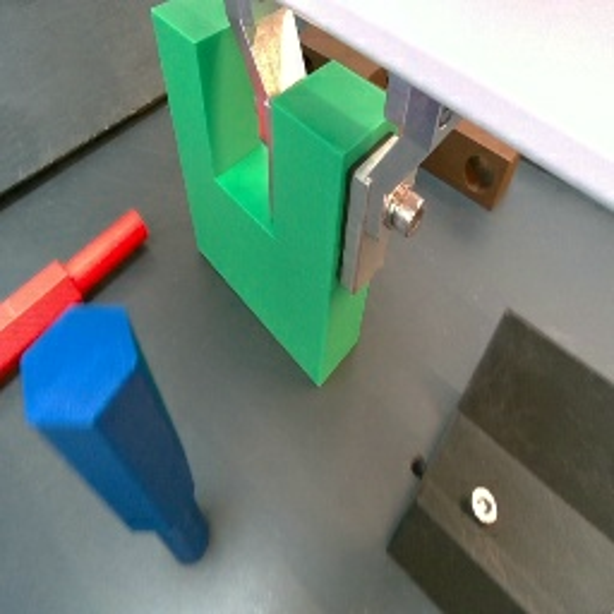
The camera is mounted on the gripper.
- farther of point <449, 291> and point <514, 75>: point <449, 291>
- sensor-to-point <471, 492> distance: 15.3 cm
- Distance (point <516, 543>, point <471, 492>): 2.0 cm
